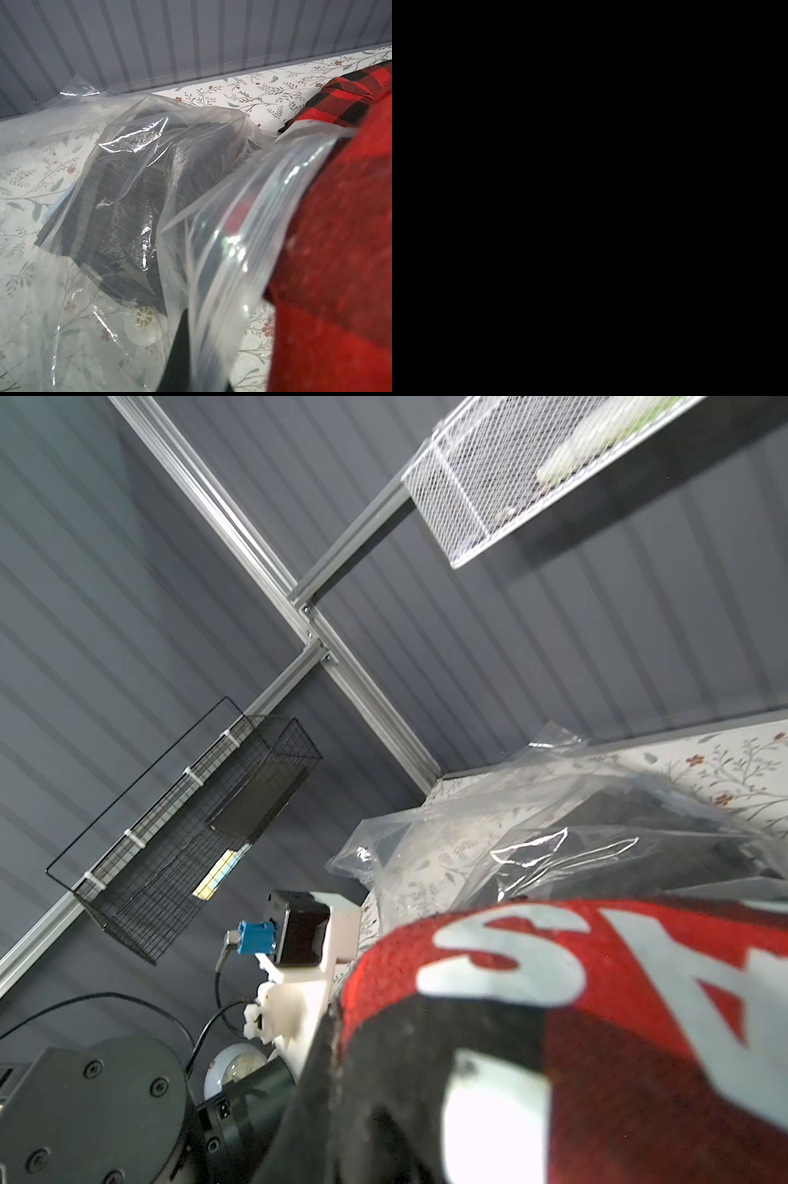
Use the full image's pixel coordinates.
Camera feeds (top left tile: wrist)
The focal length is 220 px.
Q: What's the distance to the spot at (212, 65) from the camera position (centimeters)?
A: Along the camera's viewing axis, the spot at (212, 65) is 50.9 centimeters out.
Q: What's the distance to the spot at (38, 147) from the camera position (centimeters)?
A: Along the camera's viewing axis, the spot at (38, 147) is 43.7 centimeters out.
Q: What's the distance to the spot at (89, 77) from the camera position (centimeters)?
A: Along the camera's viewing axis, the spot at (89, 77) is 48.1 centimeters out.
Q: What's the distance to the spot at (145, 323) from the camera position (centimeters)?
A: Along the camera's viewing axis, the spot at (145, 323) is 26.5 centimeters out.
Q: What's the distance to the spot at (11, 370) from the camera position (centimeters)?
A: Along the camera's viewing axis, the spot at (11, 370) is 25.1 centimeters out.
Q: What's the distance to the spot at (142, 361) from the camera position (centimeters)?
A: Along the camera's viewing axis, the spot at (142, 361) is 24.7 centimeters out.
